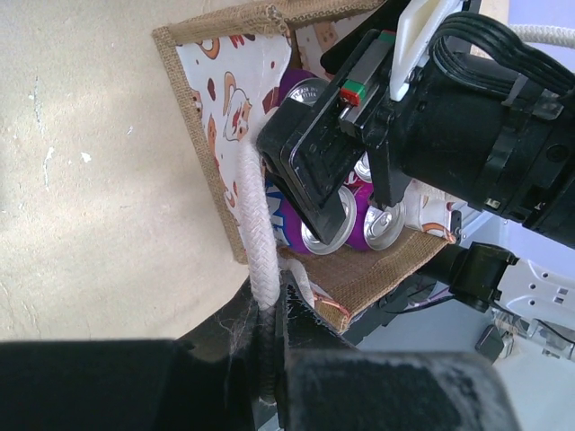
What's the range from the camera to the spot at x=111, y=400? 3.0 cm
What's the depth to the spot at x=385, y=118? 12.7 cm
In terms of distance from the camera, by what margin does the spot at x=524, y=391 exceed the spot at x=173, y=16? 196.6 cm
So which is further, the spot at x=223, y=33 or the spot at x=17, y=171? the spot at x=17, y=171
